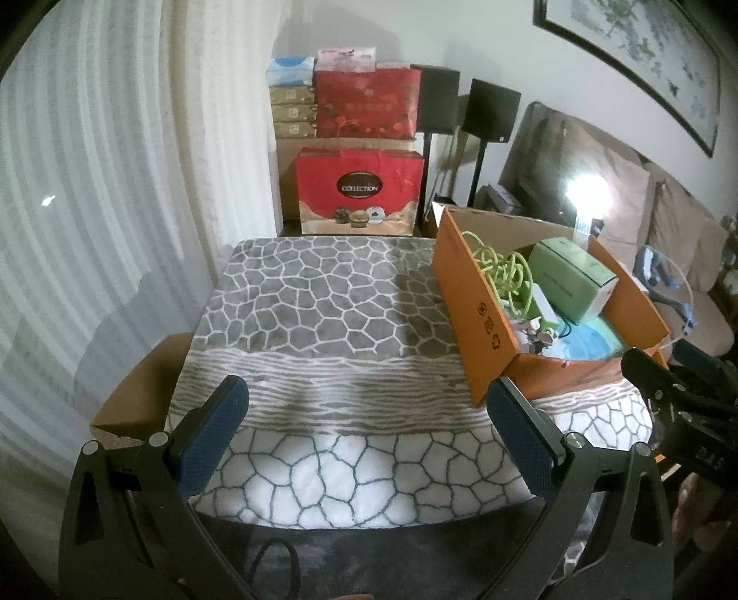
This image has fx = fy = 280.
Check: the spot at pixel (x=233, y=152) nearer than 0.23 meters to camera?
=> no
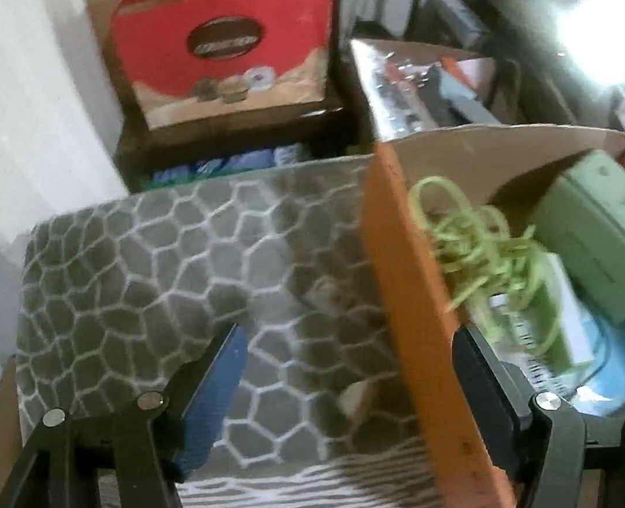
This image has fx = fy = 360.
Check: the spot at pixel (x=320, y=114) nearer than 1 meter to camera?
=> yes
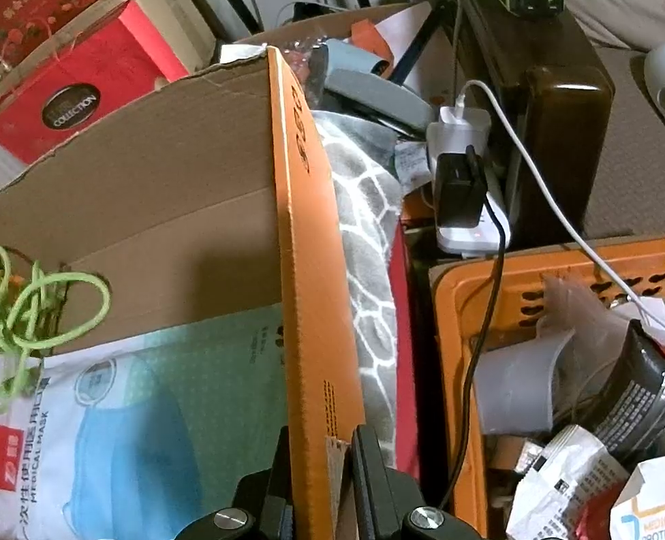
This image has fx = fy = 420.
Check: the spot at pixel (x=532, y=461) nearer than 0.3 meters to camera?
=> yes
